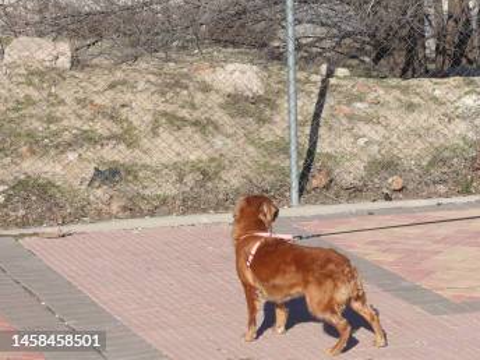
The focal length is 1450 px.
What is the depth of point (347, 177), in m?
11.242
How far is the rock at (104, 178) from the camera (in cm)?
1055.5
